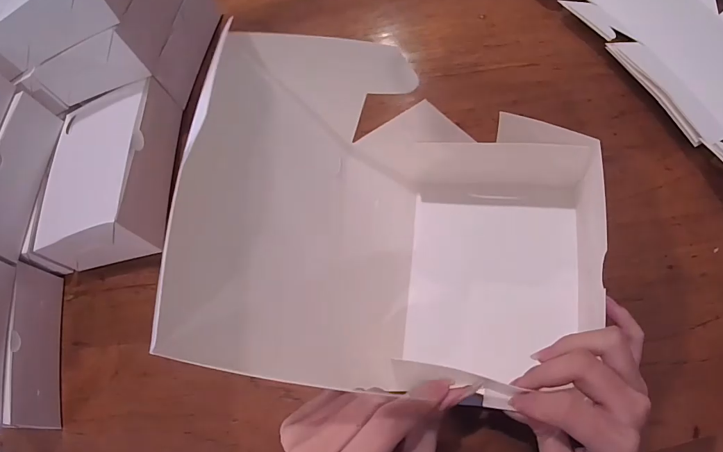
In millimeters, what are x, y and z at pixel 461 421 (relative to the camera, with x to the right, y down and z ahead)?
(67, 127, 257)

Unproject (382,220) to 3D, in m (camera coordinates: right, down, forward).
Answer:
(0.015, -0.004, 0.299)

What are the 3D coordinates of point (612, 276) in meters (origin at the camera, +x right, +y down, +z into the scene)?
(0.183, 0.031, 0.273)

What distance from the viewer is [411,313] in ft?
0.97

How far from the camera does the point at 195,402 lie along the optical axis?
0.30m

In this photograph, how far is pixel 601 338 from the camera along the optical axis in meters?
0.19

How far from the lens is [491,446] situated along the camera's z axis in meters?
0.25

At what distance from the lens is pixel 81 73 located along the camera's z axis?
344 mm

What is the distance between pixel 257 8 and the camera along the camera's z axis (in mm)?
472

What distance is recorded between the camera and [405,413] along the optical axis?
0.17 m

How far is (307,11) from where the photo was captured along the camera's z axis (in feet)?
1.48

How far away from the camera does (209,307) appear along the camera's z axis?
0.531 ft
